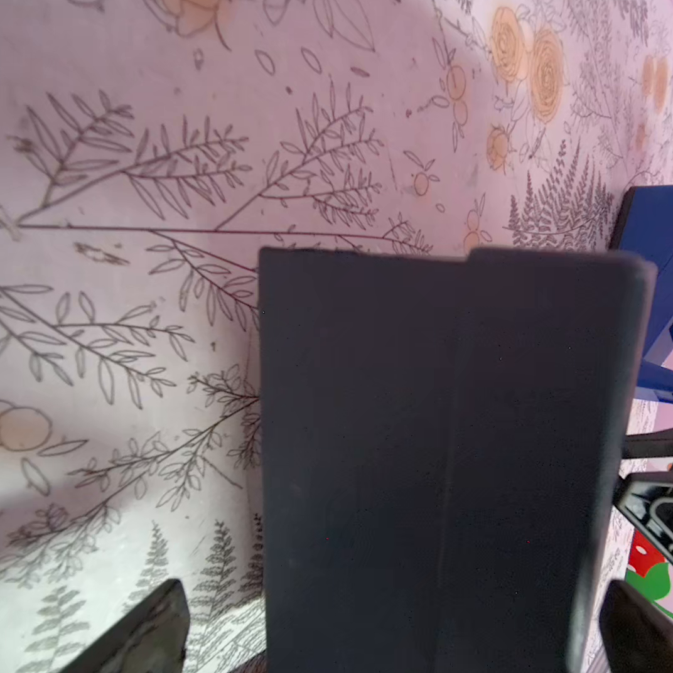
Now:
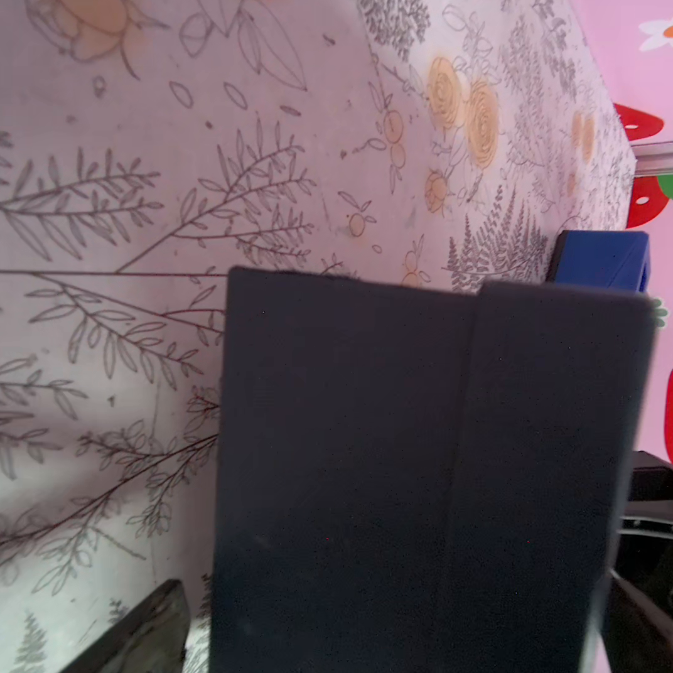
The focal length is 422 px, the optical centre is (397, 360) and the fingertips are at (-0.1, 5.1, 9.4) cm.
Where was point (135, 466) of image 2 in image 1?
[233, 405]
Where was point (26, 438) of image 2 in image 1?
[149, 374]
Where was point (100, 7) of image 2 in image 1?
out of view
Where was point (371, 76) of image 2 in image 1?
[435, 32]
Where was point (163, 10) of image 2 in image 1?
out of view
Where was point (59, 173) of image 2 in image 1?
[169, 140]
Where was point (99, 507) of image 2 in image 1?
[205, 439]
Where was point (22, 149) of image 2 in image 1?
[140, 119]
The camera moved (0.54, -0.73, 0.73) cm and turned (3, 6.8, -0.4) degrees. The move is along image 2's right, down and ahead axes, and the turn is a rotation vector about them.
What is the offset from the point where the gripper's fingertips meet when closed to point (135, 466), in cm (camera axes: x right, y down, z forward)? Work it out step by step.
In image 1: (233, 405)
Lens distortion: small, but non-square pixels can throw off triangulation
Estimated depth ≈ 11.0 cm
Right of the camera ≈ -6.8 cm
Down from the camera ≈ 2.6 cm
From the fingertips = (right, down, depth) - fingertips = (-6.8, 2.6, 11.0) - (-0.1, 5.1, 9.4) = (-6.7, -2.5, 1.6) cm
Between the fingers? no
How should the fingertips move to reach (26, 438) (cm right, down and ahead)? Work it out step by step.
In image 1: (149, 374)
Lens distortion: small
Without the rotation = (149, 374) rotated by (-3, -6.8, 0.4) degrees = (75, 396)
Disparity in x = 75 - 26 = 49 px
Pixels from centre = 75 - 397 = -322 px
Depth = (focal length × move right - pixels from centre × move ahead) / disparity = (422 × 0.54 - (-322) × 0.73) / 49 = (227.88 - (-235.06)) / 49 = 462.94 / 49 = 9.4 cm
Right of the camera = (x - centre x) × depth / focal length = (26 - 397) × 9.4 / 422 = -8.3 cm
Down from the camera = (y - centre y) × depth / focal length = (438 - 360) × 9.4 / 422 = 1.7 cm
From the fingertips = (right, down, depth) - fingertips = (-8.3, 1.7, 9.4) - (-0.1, 5.1, 9.4) = (-8.2, -3.4, 0.0) cm
Between the fingers? no
